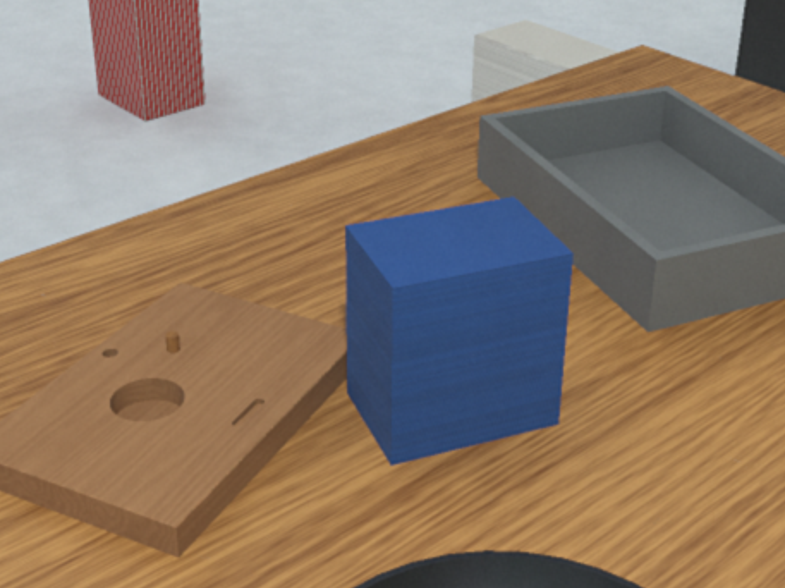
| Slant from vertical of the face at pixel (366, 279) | 0 deg |
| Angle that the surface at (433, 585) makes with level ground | 65 deg |
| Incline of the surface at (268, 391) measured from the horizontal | 1 deg |
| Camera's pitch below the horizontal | 31 deg |
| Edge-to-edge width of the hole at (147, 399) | 0.03 metres |
